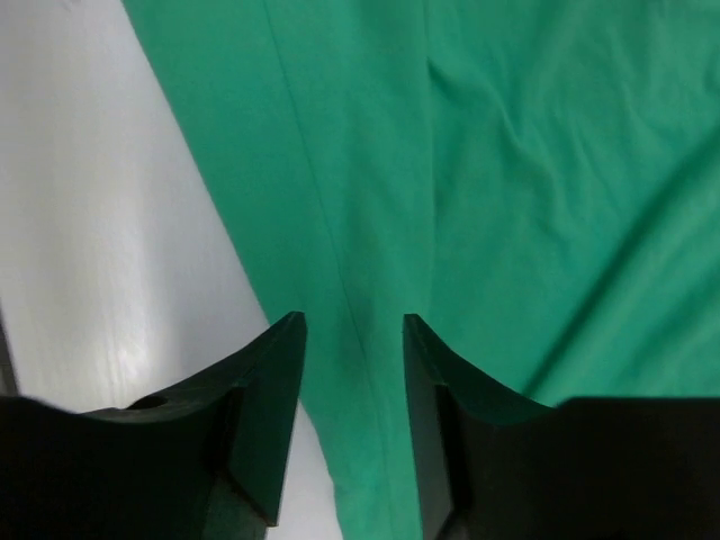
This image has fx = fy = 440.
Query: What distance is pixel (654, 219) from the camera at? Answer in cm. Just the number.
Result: 22.0
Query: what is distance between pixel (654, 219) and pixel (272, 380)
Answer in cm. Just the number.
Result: 21.0
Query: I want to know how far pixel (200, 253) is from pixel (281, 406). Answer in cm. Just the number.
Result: 11.1
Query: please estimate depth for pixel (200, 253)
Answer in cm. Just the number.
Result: 19.7
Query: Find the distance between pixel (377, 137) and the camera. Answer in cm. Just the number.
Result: 18.4
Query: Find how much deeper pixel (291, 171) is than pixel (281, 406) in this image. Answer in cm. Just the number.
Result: 7.8
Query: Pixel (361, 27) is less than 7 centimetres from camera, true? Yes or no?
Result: no
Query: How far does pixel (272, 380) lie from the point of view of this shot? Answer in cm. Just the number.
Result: 10.0
